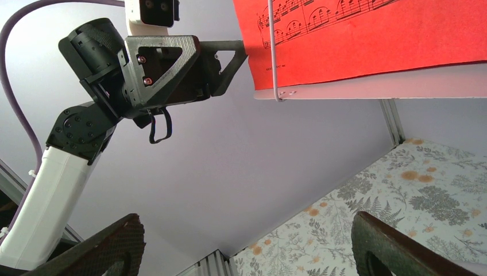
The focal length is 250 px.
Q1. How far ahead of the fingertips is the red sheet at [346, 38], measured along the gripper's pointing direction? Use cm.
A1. 9.9

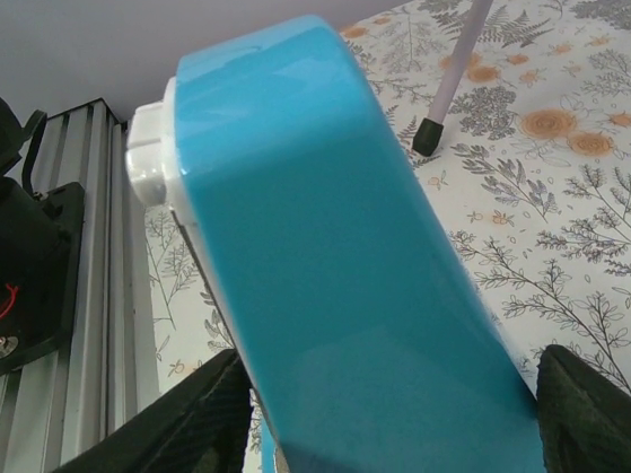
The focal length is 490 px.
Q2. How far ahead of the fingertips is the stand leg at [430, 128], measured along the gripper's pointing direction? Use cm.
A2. 28.5

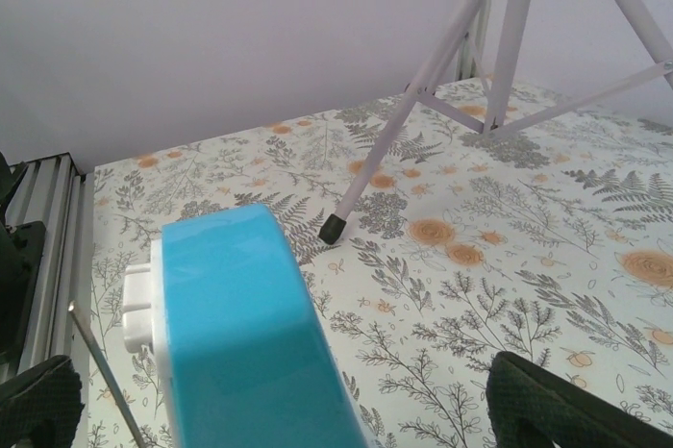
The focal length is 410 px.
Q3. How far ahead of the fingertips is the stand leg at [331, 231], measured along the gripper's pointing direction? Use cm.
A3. 27.8

